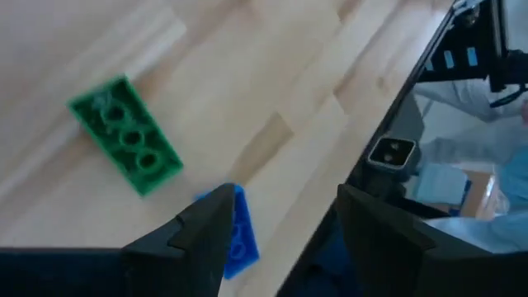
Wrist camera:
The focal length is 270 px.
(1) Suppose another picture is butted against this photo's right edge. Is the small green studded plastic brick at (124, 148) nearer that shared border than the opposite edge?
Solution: No.
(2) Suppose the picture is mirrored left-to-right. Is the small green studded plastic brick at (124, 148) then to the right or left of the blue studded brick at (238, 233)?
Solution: Right.
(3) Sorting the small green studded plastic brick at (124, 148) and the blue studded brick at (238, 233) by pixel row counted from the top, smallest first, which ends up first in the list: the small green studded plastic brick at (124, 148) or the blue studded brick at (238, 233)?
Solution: The small green studded plastic brick.
